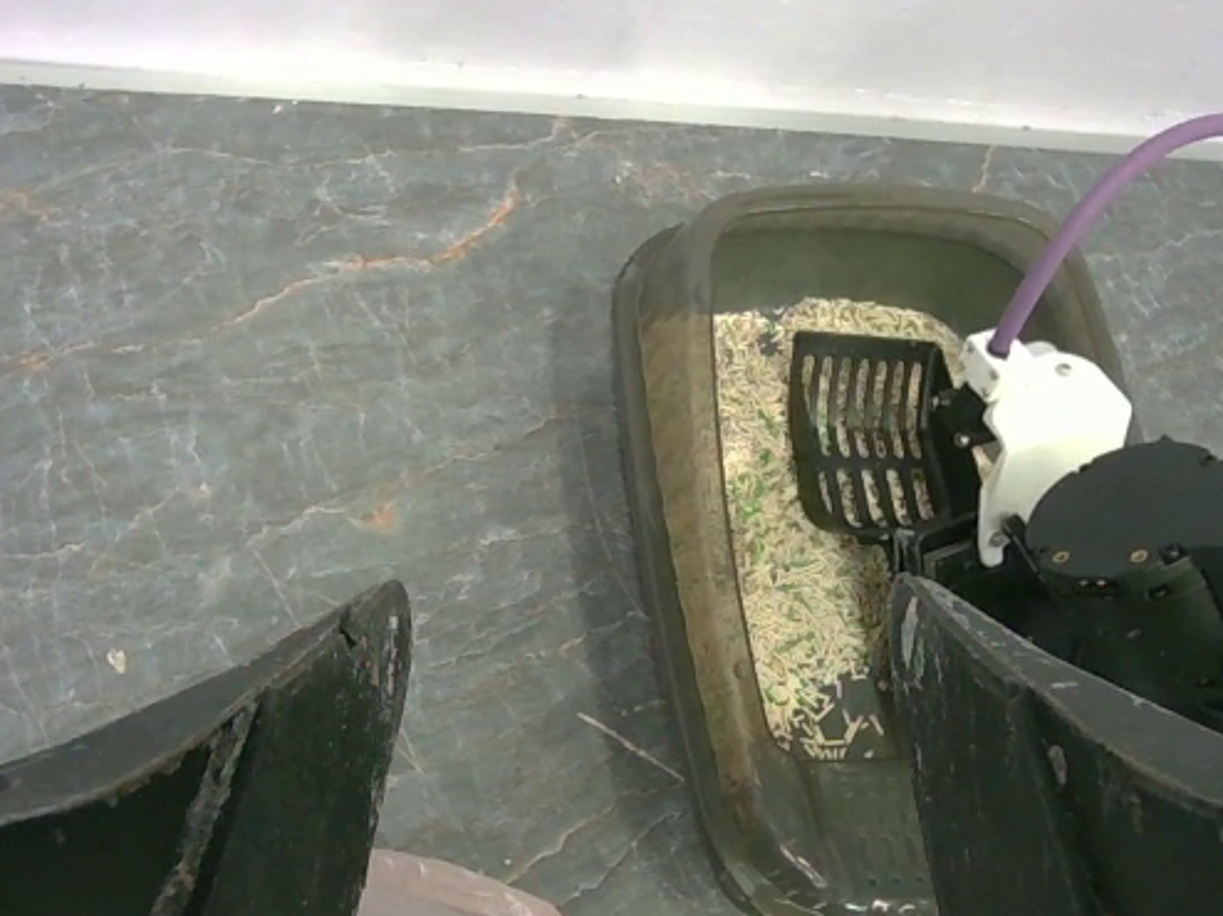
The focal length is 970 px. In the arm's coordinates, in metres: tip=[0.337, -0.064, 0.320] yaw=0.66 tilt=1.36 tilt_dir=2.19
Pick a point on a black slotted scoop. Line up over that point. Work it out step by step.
Black slotted scoop: pixel (880, 469)
Spot straight below the gripper: (510, 858)
Gap right in the image ≈ 0.178 m
Gap up in the image ≈ 0.193 m
Image right, in the arm's axes = (cos(yaw), sin(yaw)) = (cos(0.66), sin(0.66)) = (0.790, 0.613)
Image up, in the arm's axes = (-sin(yaw), cos(yaw)) = (-0.613, 0.790)
Move = gap right × image right + gap up × image up = 0.178 × (0.790, 0.613) + 0.193 × (-0.613, 0.790) = (0.022, 0.262) m
New position = tip + move = (0.337, -0.064) + (0.022, 0.262) = (0.359, 0.198) m
Length of the move = √(0.022² + 0.262²) = 0.263 m
Lined up to begin with (within 0.02 m)? 0.263 ≥ 0.02, so no
